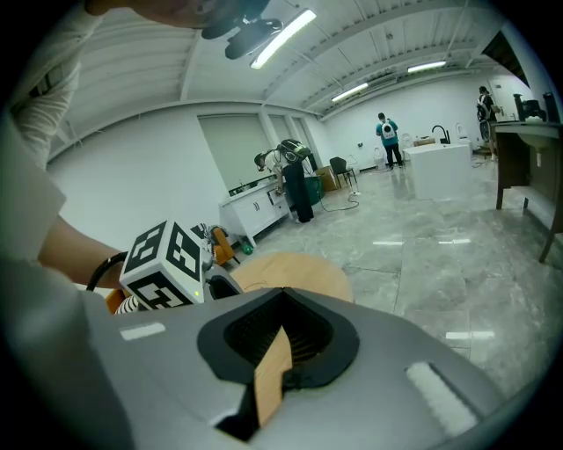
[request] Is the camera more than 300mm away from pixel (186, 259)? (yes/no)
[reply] no
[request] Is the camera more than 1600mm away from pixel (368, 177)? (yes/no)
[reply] yes
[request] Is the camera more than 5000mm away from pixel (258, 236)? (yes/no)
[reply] no
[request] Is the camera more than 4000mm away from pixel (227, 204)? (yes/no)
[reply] no
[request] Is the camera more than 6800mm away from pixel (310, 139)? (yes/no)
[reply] no
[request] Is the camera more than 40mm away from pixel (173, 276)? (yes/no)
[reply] yes
